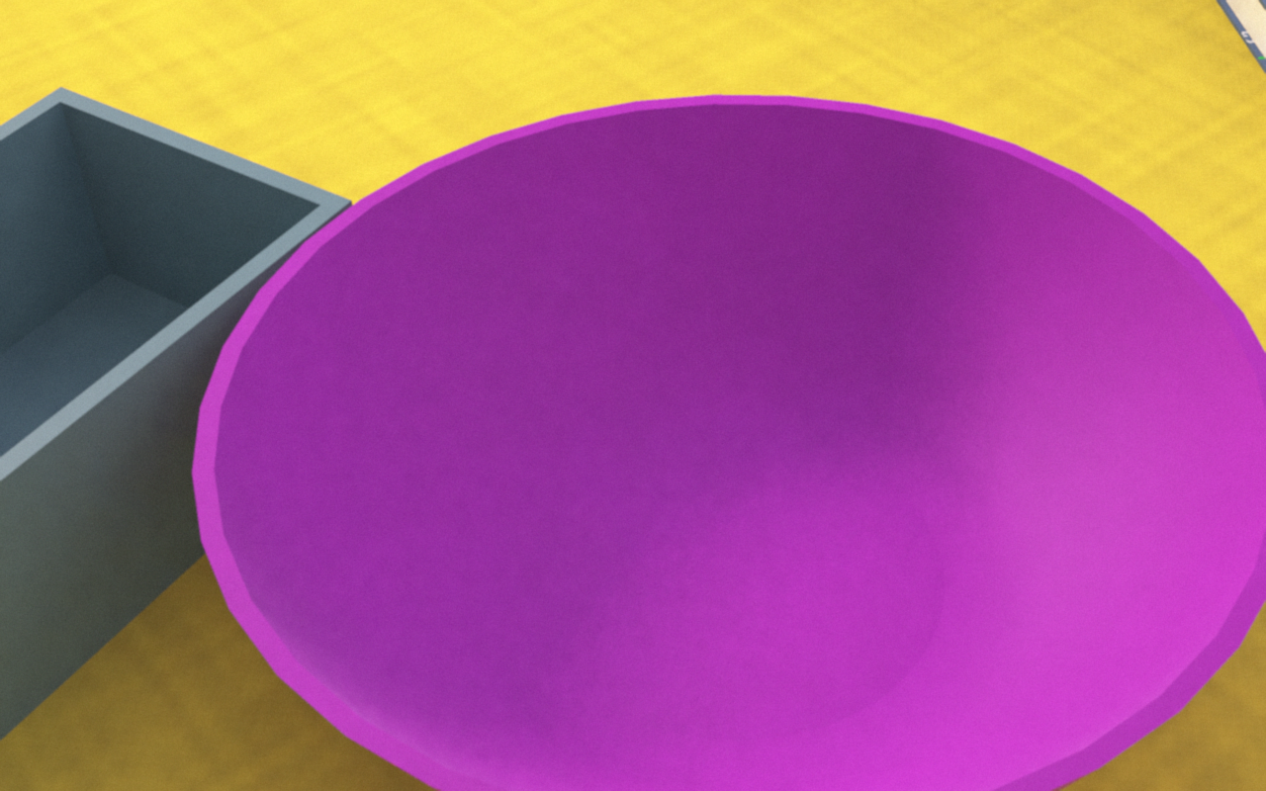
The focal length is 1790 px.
camera-to-bowl at pixel <740, 460> distance - 301 mm.
the surface at <883, 577> depth estimate - 281 mm.
viewer distance to the surface at <1004, 280> - 300 mm.
the surface at <551, 382> distance from lens - 308 mm.
the surface at <1025, 208> distance to camera - 297 mm.
